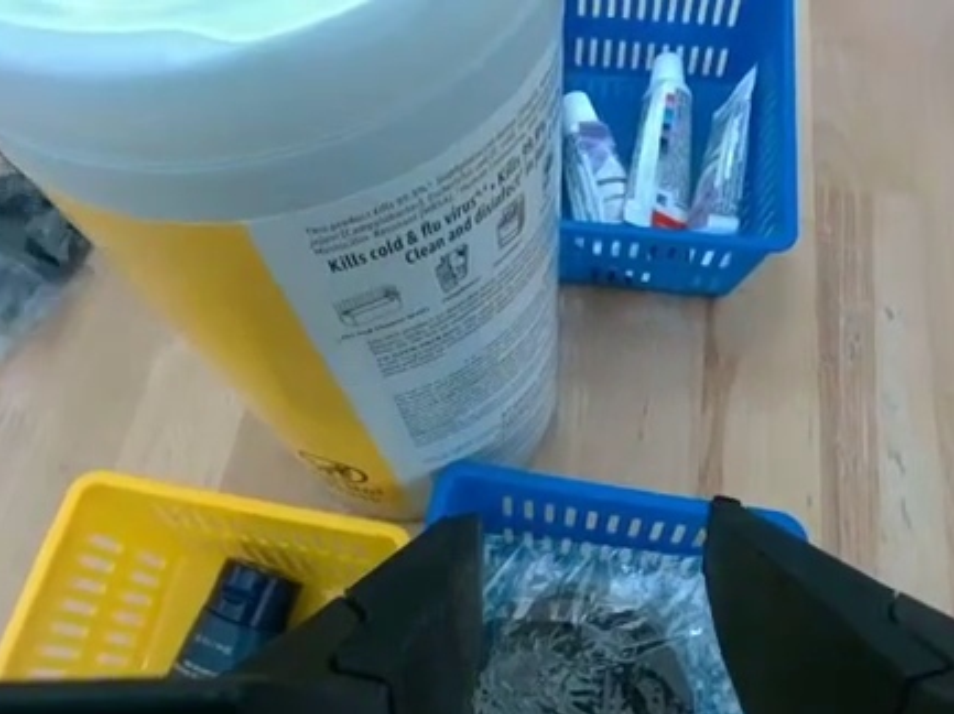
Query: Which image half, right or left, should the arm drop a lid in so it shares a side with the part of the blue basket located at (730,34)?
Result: Right
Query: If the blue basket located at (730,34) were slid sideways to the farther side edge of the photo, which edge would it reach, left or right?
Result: Left
